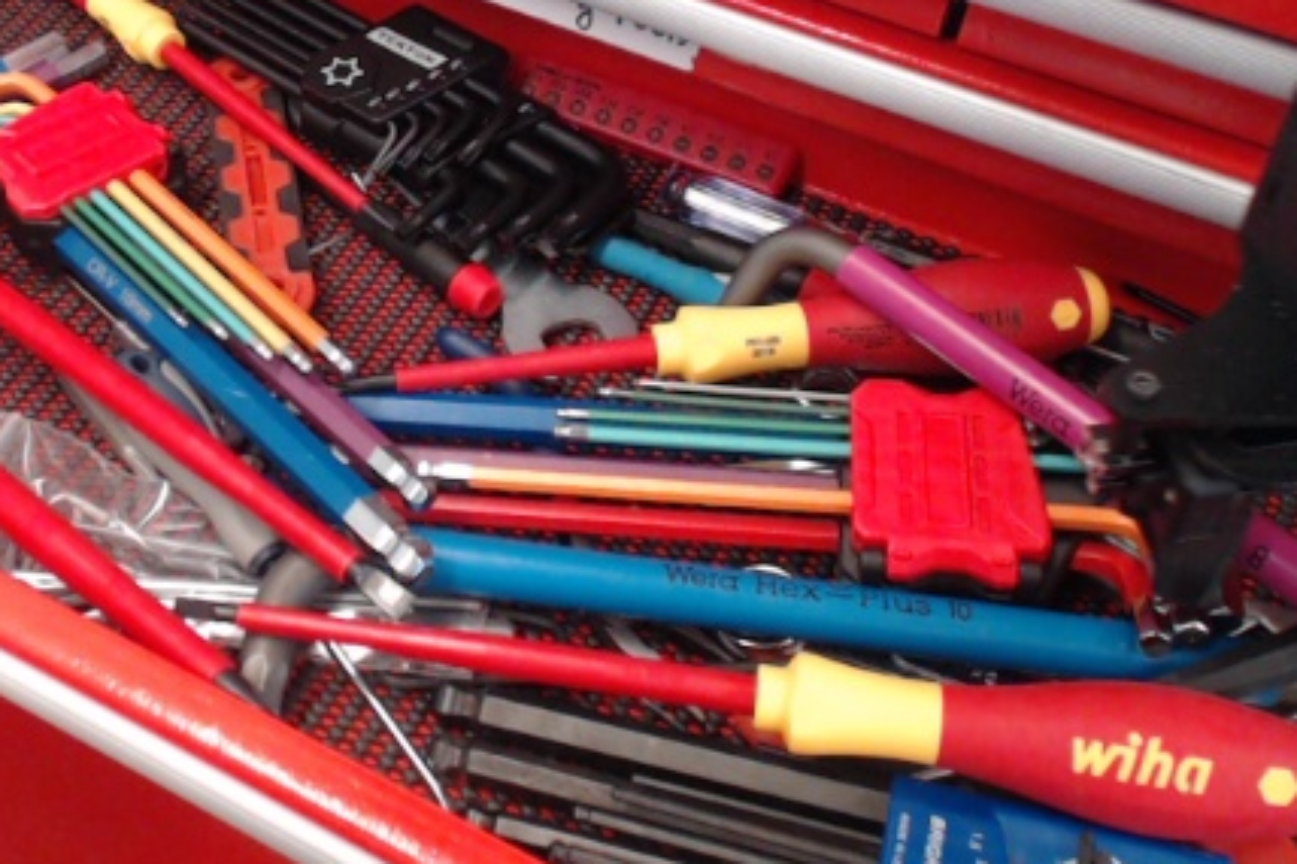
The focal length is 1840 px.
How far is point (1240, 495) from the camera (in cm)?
33.4
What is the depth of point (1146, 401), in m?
0.328
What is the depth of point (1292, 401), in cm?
32.5
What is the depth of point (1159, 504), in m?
0.345
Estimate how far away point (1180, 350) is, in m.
0.334
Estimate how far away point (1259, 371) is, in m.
0.330
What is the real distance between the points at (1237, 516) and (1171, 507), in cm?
1.2
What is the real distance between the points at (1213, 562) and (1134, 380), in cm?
4.7
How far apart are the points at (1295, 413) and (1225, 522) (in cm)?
2.7
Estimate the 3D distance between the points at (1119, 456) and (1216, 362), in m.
0.025
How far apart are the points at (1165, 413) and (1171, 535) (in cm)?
3.0
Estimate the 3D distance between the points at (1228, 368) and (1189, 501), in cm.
2.5
